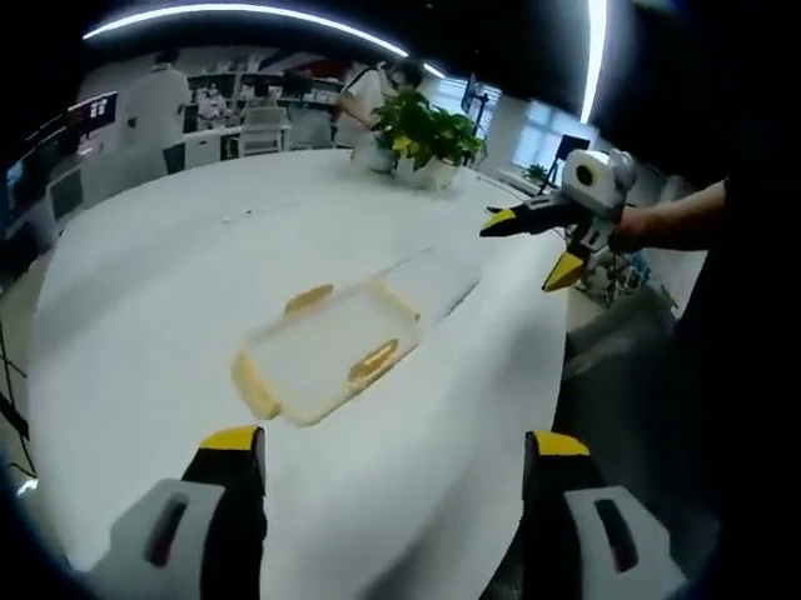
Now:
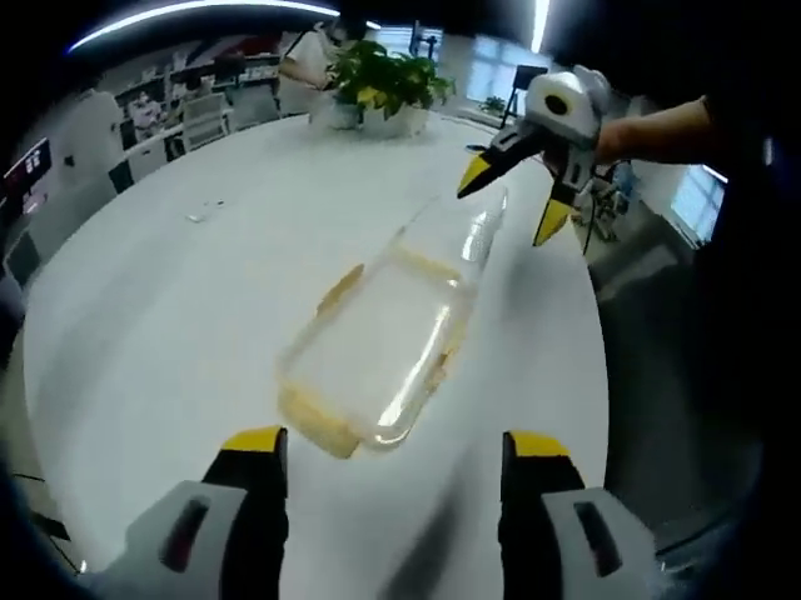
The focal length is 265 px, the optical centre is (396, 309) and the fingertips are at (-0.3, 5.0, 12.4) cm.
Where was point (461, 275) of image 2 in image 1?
[421, 317]
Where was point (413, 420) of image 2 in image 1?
[329, 412]
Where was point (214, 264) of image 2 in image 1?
[230, 259]
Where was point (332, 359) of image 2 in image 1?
[285, 350]
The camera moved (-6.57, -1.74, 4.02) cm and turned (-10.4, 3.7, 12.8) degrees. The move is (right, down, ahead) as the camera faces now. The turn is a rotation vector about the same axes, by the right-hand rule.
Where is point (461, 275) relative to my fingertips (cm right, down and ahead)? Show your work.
Same point in image 1: (421, 317)
Lens distortion: small
Corrected for the turn = (421, 317) rotated by (10.4, -3.7, -12.8) degrees = (400, 265)
Disparity in x = 400 − 461 = -61 px
Pixels from centre = 400 − 396 = 4 px
Depth = (focal length × move right − pixels from centre × move ahead) / disparity = (265 × (-6.57) − 4 × 4.02) / (-61) = (-1741.05 − 16.08) / (-61) = -1757.13 / (-61) = 28.8 cm
Right of the camera = (x − centre x) × depth / focal length = (461 − 396) × 28.8 / 265 = 7.1 cm
Down from the camera = (y − centre y) × depth / focal length = (275 − 309) × 28.8 / 265 = -3.7 cm
Offset = (right, down, depth) − fingertips = (7.1, -3.7, 28.8) − (-0.3, 5.0, 12.4) = (7.4, -8.7, 16.4) cm
Would the fingertips close on that exact spot? no
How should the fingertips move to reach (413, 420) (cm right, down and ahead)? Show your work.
Same point in image 1: (329, 412)
Lens distortion: small
Corrected for the turn = (329, 412) rotated by (10.4, -3.7, -12.8) degrees = (333, 375)
Disparity in x = 333 − 413 = -80 px
Pixels from centre = 333 − 396 = -63 px
Depth = (focal length × move right − pixels from centre × move ahead) / disparity = (265 × (-6.57) − (-63) × 4.02) / (-80) = (-1741.05 − (-253.26)) / (-80) = -1487.79 / (-80) = 18.6 cm
Right of the camera ≈ 1.3 cm
Down from the camera ≈ 8.3 cm
Offset = (right, down, depth) − fingertips = (1.3, 8.3, 18.6) − (-0.3, 5.0, 12.4) = (1.6, 3.3, 6.2) cm
Would the fingertips close on that exact spot? no
